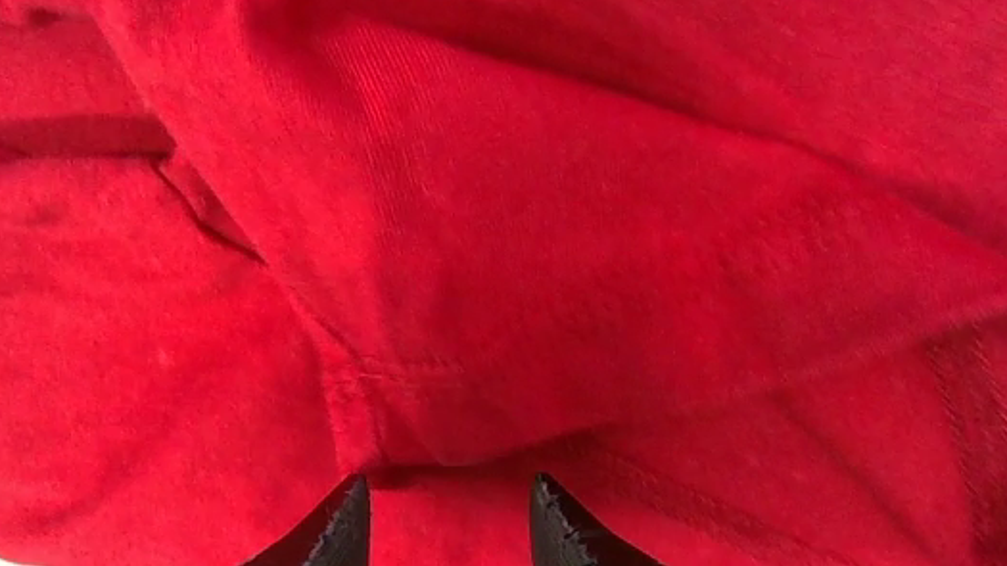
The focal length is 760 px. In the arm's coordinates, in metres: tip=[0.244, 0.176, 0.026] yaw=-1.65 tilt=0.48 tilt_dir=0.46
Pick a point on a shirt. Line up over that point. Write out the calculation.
Shirt: at (501, 202)
Spot straight below the gripper: (457, 464)
Gap right in the image ≈ 0.011 m
Gap up in the image ≈ 0.056 m
Image right, in the arm's axes = (cos(yaw), sin(yaw)) = (cos(-1.65), sin(-1.65)) = (-0.079, -0.997)
Image up, in the arm's axes = (-sin(yaw), cos(yaw)) = (0.997, -0.079)
Move = gap right * image right + gap up * image up = 0.011 * (-0.079, -0.997) + 0.056 * (0.997, -0.079) = (0.055, -0.015) m
New position = tip + move = (0.244, 0.176) + (0.055, -0.015) = (0.299, 0.161) m
Distance to move = sqrt(0.055^2 + (-0.015)^2) = 0.057 m
Already lined up (within 0.02 m)? 0.057 >= 0.02, so no
